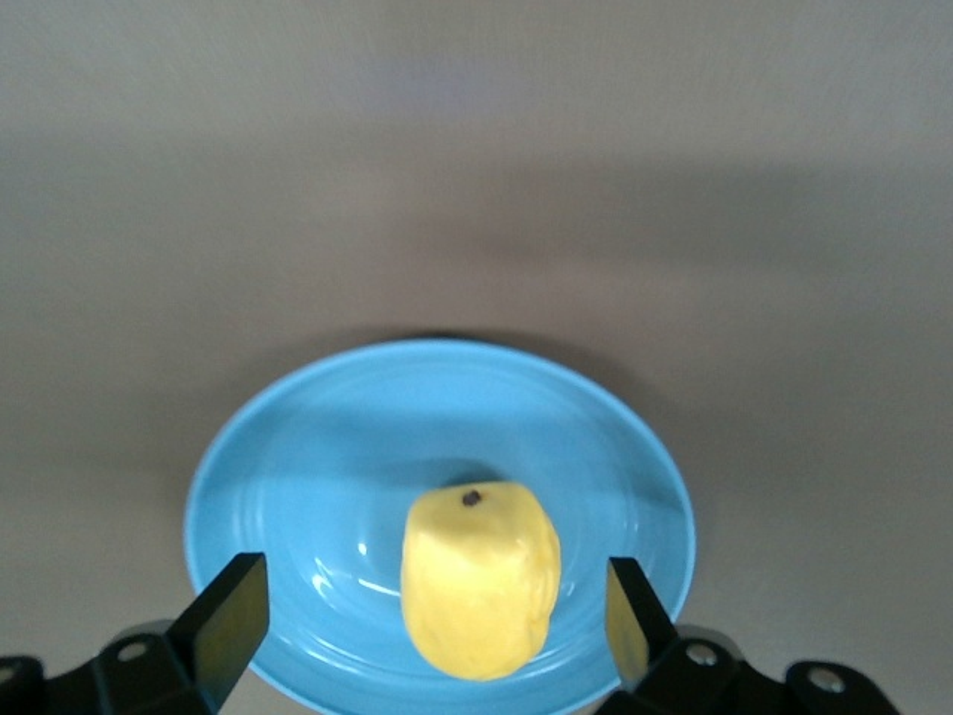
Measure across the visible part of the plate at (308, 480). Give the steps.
Real size: about 19.2 cm
Edges: (185, 526), (693, 526)
Size in pixels = 693 - 185 = 508 px
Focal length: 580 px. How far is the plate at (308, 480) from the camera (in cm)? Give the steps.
Distance = focal length * real size / size in pixels = 580 * 19.2 / 508 = 21.9 cm
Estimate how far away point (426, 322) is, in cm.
20.8
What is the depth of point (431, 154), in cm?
18.6
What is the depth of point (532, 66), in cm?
17.6
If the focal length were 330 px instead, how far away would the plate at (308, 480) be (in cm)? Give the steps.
Distance = focal length * real size / size in pixels = 330 * 19.2 / 508 = 12.5 cm
